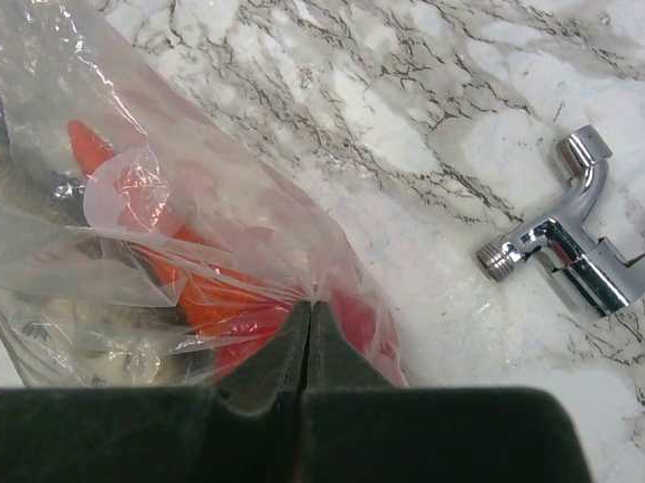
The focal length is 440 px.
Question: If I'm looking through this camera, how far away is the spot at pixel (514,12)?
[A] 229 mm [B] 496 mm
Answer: A

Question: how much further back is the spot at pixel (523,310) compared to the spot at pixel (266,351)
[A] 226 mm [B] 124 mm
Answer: B

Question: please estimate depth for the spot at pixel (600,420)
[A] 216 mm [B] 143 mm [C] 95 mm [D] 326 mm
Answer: A

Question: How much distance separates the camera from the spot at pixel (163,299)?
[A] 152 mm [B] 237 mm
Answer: B

